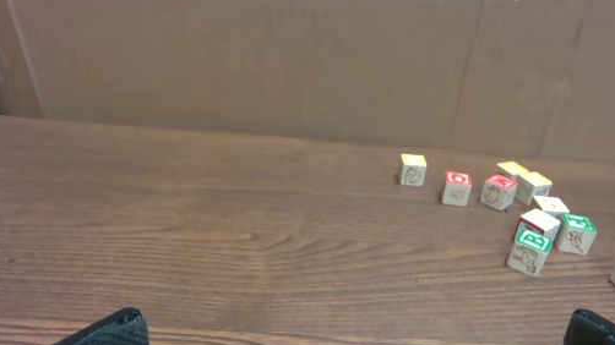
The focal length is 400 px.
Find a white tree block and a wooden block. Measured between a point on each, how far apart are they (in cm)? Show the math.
White tree block: at (414, 164), depth: about 49.5 cm
Wooden block: at (499, 190), depth: about 46.6 cm
Difference across the image: about 10.0 cm
Depth difference = 49.5 - 46.6 = 2.9 cm
Total distance = sqrt(difference across the image^2 + depth difference^2) = sqrt(10.0^2 + 2.9^2) = 10.4 cm
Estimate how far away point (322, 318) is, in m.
0.31
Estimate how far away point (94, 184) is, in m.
0.45
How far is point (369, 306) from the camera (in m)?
0.32
